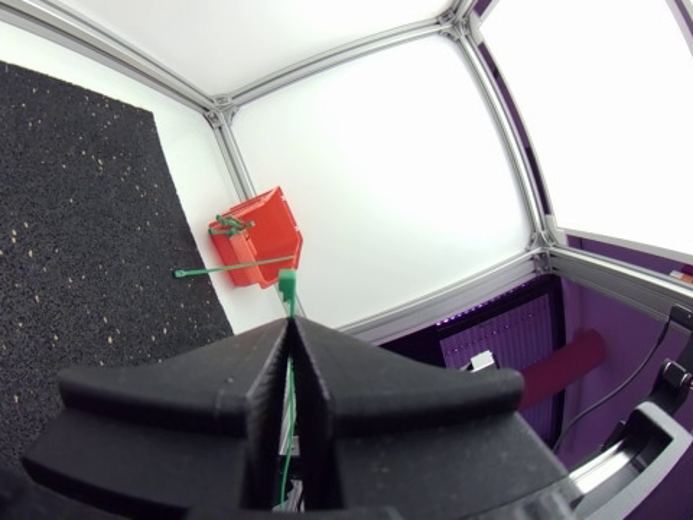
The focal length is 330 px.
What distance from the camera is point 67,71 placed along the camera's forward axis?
24.8 cm

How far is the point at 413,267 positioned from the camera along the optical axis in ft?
2.936

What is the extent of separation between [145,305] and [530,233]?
96.7 cm

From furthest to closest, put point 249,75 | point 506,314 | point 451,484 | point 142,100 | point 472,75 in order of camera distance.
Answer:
point 506,314, point 472,75, point 249,75, point 142,100, point 451,484

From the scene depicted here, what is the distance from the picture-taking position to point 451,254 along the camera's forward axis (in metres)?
0.888

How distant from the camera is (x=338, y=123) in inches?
32.30

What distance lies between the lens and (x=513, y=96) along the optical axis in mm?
726

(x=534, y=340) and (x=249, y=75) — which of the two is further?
(x=534, y=340)

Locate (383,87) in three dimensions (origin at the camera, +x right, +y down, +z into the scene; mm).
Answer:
(115, -462, 800)

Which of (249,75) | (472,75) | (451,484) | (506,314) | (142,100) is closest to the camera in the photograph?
(451,484)

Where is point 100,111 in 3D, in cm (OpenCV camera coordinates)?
(-31.0, -18.9, 30.0)

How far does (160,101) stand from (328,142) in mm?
446

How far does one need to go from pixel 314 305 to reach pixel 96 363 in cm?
71.6

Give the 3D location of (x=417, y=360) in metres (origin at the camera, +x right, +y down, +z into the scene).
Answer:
(0.470, 0.638, 1.999)

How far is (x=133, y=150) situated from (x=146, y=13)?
9.35 inches

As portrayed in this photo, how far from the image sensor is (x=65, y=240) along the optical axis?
0.706 ft

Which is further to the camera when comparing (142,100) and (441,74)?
(441,74)

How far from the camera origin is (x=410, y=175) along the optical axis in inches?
33.33

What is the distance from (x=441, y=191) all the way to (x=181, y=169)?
0.649m

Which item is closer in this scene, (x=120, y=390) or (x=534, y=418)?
(x=120, y=390)

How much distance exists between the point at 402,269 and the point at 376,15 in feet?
2.203

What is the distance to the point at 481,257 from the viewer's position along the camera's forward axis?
88.9cm

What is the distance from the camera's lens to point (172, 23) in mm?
388
